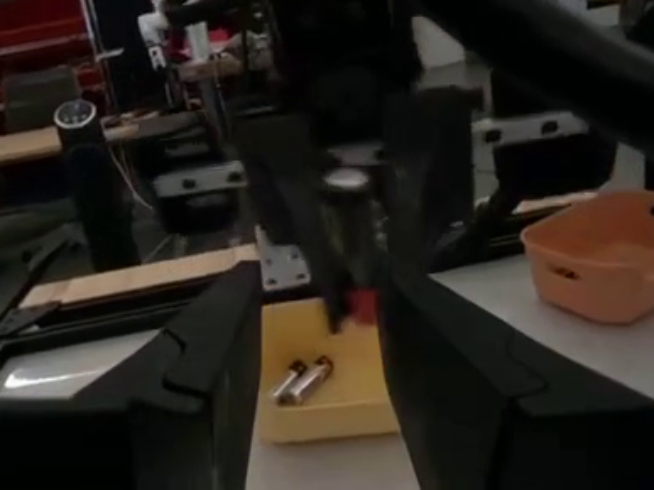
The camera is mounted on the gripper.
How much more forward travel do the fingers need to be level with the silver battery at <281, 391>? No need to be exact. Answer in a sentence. Ignoring sideways offset, the silver battery at <281, 391> is ahead of the fingertips along the tool axis by 25 cm.
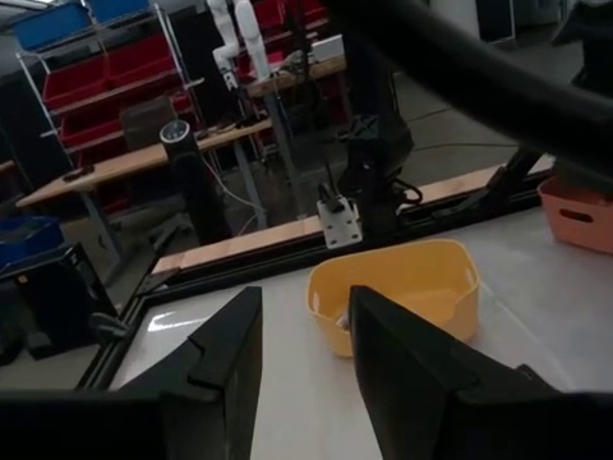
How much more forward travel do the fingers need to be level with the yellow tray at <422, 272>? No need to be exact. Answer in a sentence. Ignoring sideways offset, the yellow tray at <422, 272> is ahead of the fingertips along the tool axis by 30 cm.
